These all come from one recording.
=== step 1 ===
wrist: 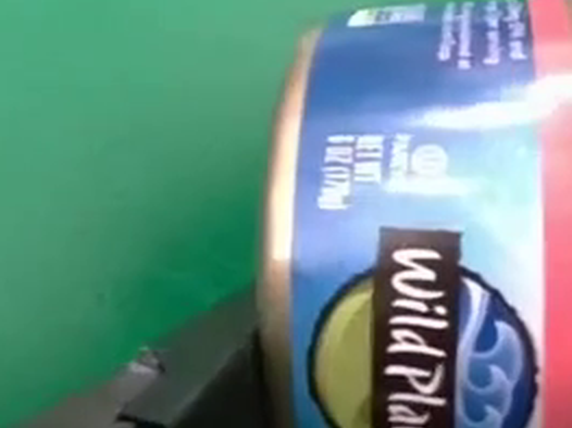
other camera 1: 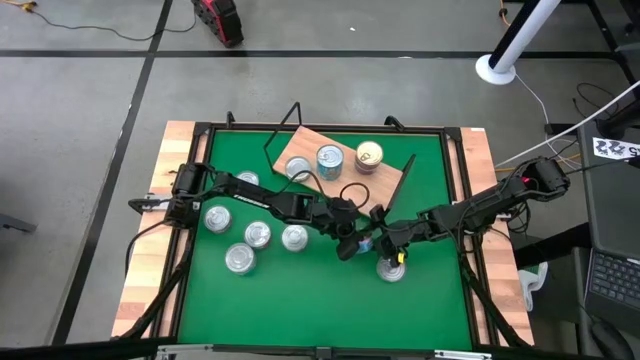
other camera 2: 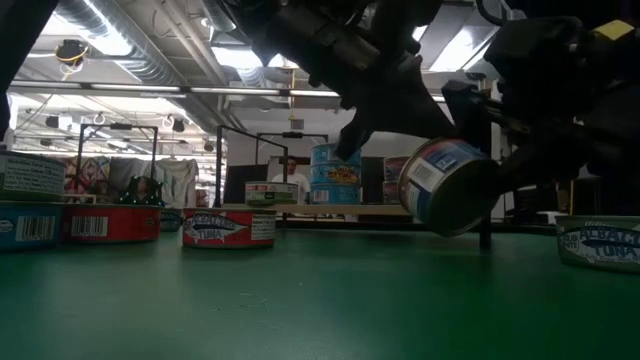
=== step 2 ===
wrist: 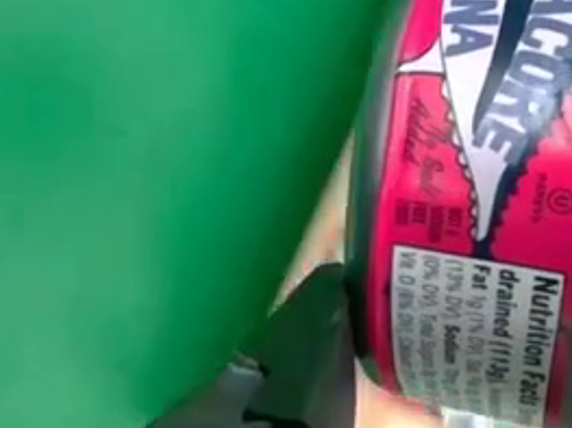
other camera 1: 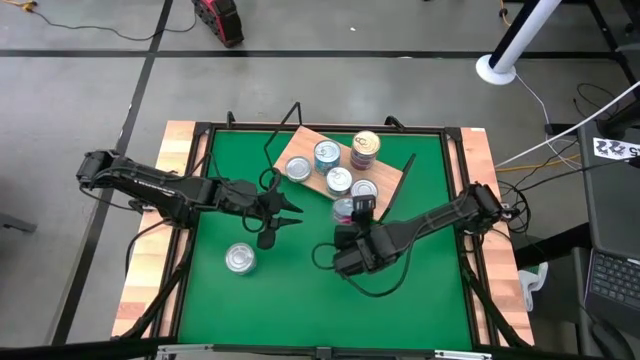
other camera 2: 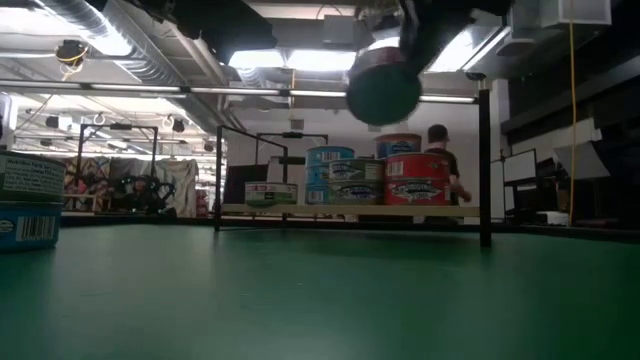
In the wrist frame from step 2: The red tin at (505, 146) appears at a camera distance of 7.9 cm.
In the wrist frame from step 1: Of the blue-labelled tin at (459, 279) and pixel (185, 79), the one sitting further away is pixel (185, 79).
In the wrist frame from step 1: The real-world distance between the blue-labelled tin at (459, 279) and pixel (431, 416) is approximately 1.6 cm.
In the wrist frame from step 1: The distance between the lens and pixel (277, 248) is 8.5 cm.
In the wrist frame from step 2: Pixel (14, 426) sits 25.9 cm from the camera.
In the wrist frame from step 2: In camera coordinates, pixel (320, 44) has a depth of 30.1 cm.
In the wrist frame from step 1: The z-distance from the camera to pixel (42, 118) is 15.6 cm.
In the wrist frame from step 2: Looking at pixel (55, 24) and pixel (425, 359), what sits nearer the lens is pixel (425, 359).
